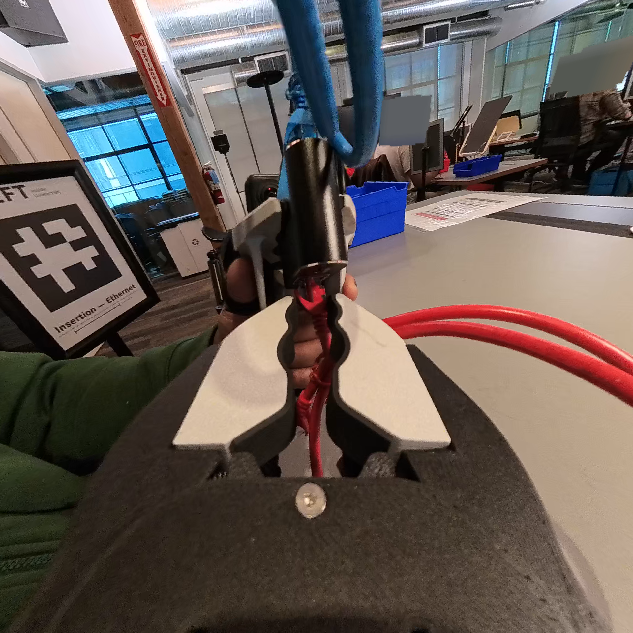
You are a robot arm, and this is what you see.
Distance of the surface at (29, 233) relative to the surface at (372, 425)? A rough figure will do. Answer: ~63 cm.
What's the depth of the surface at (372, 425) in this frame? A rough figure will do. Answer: ~7 cm.
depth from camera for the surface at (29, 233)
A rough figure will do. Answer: ~43 cm.
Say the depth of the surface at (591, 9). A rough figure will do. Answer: ~453 cm.
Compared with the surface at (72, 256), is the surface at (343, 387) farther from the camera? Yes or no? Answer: No.
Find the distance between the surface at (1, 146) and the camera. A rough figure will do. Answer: ~209 cm.
